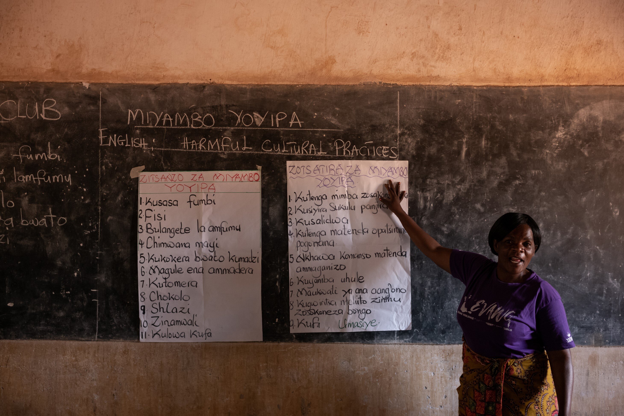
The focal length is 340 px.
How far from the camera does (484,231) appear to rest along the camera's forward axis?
8.44 ft

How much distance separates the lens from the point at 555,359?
70.6 inches

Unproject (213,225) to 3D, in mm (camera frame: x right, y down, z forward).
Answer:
(-740, 128, 2553)

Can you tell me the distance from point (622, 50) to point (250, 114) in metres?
2.89

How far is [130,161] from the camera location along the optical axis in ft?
8.38

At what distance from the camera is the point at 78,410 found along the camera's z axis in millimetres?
2561

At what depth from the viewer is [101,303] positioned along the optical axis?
257 centimetres

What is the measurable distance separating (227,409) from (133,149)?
2.08 meters

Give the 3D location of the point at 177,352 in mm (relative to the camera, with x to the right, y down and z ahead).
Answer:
(-1014, 1092, 2564)

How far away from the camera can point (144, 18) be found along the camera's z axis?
8.45ft

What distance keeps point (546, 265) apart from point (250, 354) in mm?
2343

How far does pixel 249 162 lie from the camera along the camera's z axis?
2559 millimetres

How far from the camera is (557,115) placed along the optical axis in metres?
2.57

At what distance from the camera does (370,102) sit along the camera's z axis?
8.39ft

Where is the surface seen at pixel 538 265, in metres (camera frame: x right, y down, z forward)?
(1.71, 0.43, 2.57)

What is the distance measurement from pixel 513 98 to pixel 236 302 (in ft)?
8.51

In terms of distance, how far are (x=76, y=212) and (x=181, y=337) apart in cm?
123

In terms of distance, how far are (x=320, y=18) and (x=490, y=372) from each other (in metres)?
2.61
